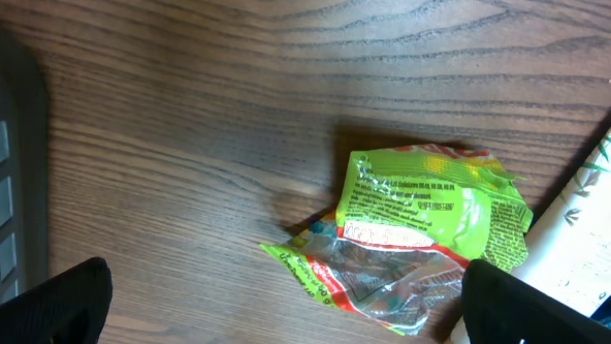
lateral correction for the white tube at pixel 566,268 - Right
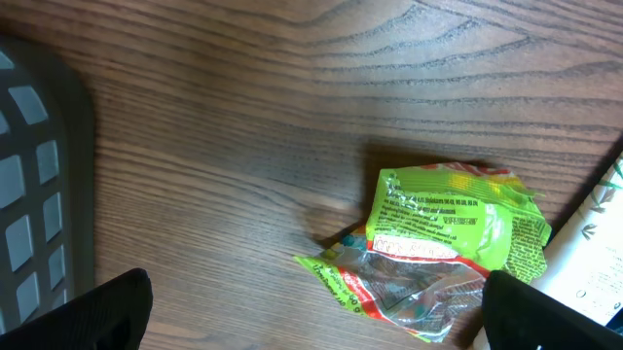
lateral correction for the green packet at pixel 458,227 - Right
